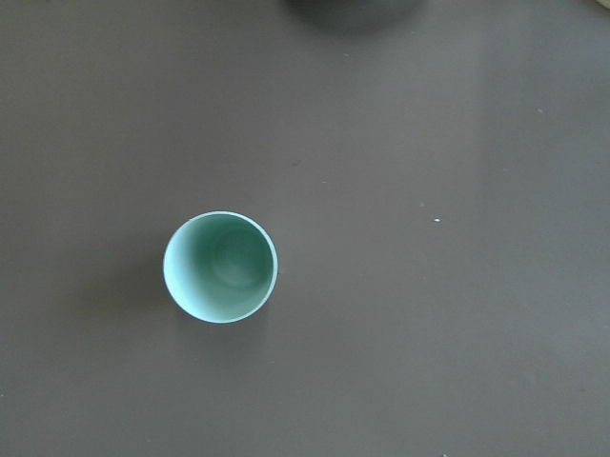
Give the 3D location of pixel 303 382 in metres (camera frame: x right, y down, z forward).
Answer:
(-0.002, 0.135, 0.382)

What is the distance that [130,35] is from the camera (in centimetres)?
37.7

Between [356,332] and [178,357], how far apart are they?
15.6 centimetres

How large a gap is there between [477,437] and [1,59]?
52.7cm

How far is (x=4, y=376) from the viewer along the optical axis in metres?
0.389

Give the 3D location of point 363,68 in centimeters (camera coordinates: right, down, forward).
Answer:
(4.9, -13.5, 37.3)

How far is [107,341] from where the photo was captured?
0.385 m

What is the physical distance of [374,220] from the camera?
37.6 cm

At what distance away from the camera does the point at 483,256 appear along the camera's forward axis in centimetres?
37.4

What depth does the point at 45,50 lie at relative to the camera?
0.380 m

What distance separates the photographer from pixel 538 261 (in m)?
0.373

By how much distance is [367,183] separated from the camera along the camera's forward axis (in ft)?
1.232

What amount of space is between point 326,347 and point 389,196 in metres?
0.140

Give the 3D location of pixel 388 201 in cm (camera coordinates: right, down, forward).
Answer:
(7.0, -2.2, 37.5)

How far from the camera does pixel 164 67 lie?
37.8 centimetres

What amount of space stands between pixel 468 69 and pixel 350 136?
0.373 ft

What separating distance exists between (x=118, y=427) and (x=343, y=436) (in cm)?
19.7

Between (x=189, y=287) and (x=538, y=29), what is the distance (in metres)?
0.354
